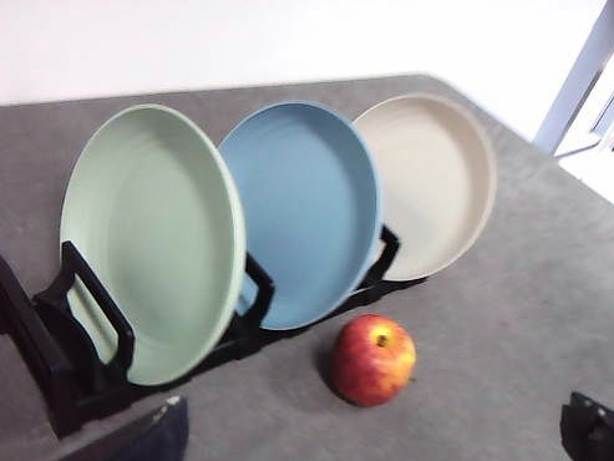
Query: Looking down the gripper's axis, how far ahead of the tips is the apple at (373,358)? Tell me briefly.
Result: Roughly 0.302 metres.
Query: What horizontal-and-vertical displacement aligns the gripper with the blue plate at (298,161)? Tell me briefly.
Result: Translate 0.072 metres to the left and 0.010 metres up.
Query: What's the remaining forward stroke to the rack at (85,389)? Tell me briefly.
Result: 0.253 metres from the fingertips.
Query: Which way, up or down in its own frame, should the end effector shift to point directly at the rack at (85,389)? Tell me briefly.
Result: It's down in the gripper's frame.
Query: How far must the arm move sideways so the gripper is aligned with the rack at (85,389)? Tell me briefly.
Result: Maybe 0.215 metres to the left.
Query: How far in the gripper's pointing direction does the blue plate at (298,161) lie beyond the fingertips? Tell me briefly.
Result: Around 0.408 metres forward.
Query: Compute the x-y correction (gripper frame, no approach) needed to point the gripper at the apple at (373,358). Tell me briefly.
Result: Move 0.004 metres to the left and 0.135 metres down.
